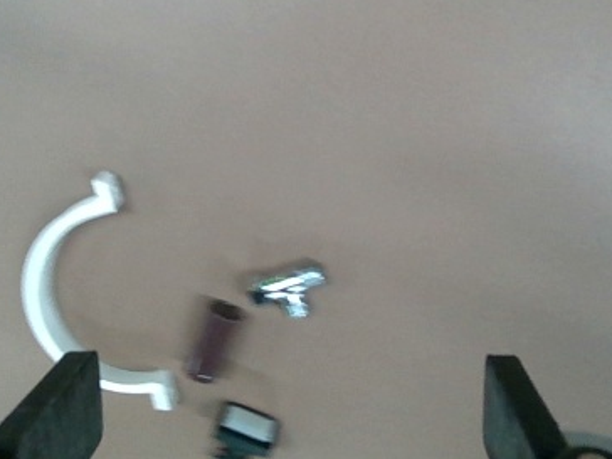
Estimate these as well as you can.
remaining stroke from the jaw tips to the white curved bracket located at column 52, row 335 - 0.36 m.
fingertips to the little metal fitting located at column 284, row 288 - 0.36 m.
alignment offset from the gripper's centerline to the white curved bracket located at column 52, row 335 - Left 0.22 m, then down 0.13 m.
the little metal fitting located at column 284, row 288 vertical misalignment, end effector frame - Down 0.08 m.
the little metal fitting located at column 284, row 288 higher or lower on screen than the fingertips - Higher.
